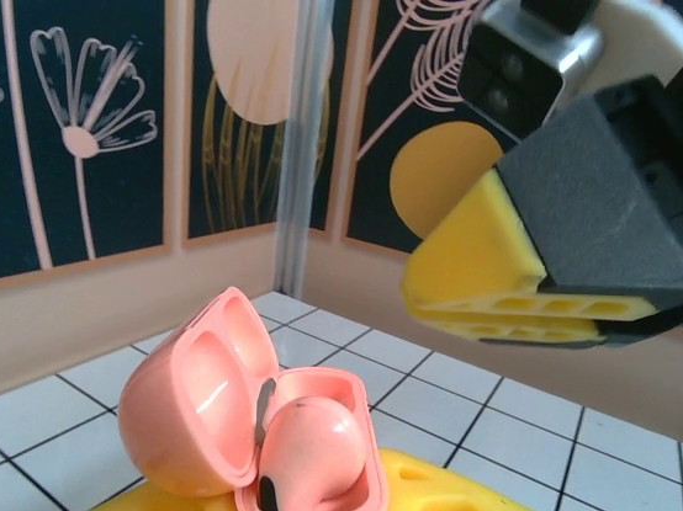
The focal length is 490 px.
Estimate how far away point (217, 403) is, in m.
0.072
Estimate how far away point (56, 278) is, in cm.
54.7
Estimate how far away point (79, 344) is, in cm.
59.6
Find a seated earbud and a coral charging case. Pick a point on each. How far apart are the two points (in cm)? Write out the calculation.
Seated earbud: pixel (312, 461), depth ≈ 6.5 cm
Coral charging case: pixel (186, 411), depth ≈ 5.8 cm
Offset in the image plane ≈ 1.7 cm
Depth offset = 6.5 - 5.8 = 0.7 cm
Distance = sqrt(offset in the image plane^2 + depth offset^2) = sqrt(1.7^2 + 0.7^2) = 1.8 cm
